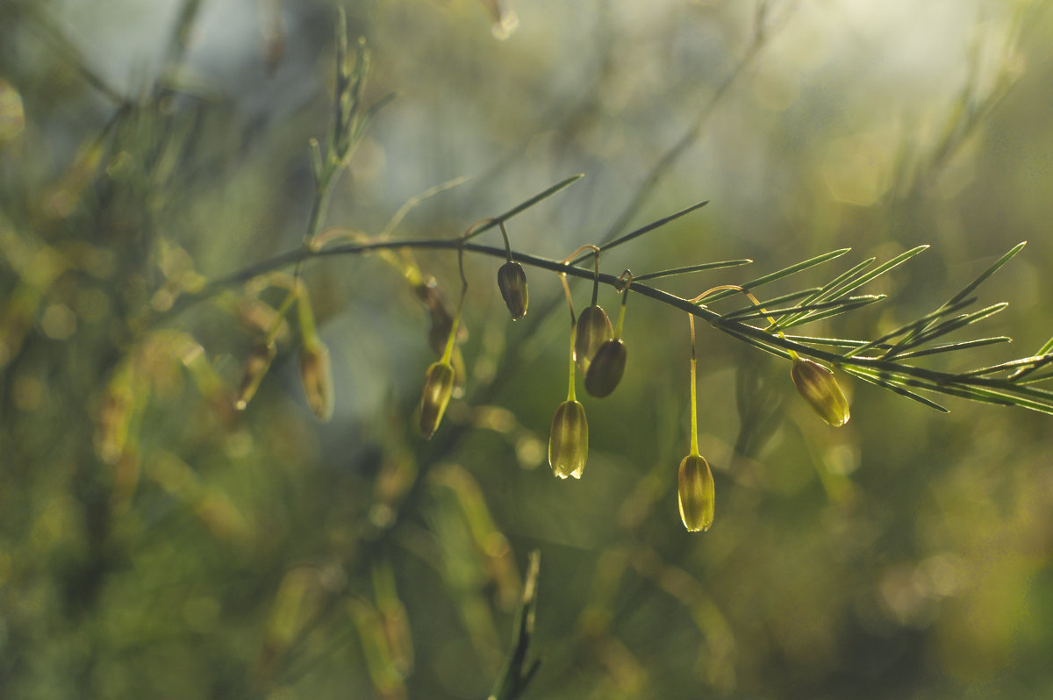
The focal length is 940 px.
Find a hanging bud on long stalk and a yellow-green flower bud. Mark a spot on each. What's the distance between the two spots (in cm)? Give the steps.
Hanging bud on long stalk: at (695, 467), depth ≈ 6.8 cm
Yellow-green flower bud: at (569, 440), depth ≈ 6.8 cm
Gap in the image plane ≈ 0.9 cm
Depth gap = 6.8 - 6.8 = 0.0 cm
Distance = √(gap in the image plane² + depth gap²) = √(0.9² + 0.0²) = 0.9 cm
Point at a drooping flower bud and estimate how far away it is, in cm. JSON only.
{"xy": [317, 379], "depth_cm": 8.7}
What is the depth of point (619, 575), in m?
0.13
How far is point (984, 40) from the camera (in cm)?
11.8
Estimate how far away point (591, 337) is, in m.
0.07
